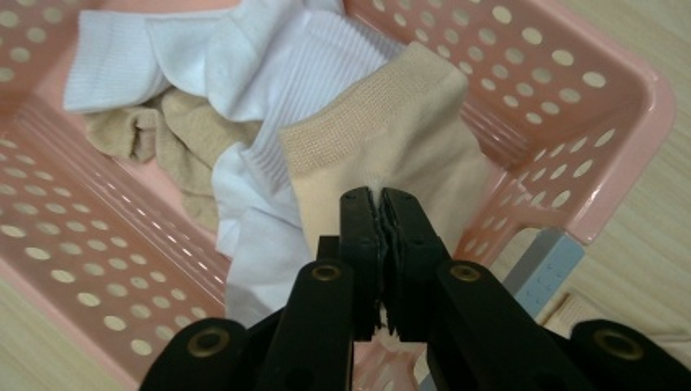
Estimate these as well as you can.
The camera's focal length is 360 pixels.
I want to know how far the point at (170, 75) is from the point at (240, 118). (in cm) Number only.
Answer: 4.2
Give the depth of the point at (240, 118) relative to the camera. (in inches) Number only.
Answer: 7.2
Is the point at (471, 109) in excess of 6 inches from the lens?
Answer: Yep.
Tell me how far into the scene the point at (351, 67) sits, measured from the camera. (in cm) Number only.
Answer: 19.3
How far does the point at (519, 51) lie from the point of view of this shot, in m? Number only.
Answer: 0.154
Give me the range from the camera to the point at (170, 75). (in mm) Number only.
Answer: 182
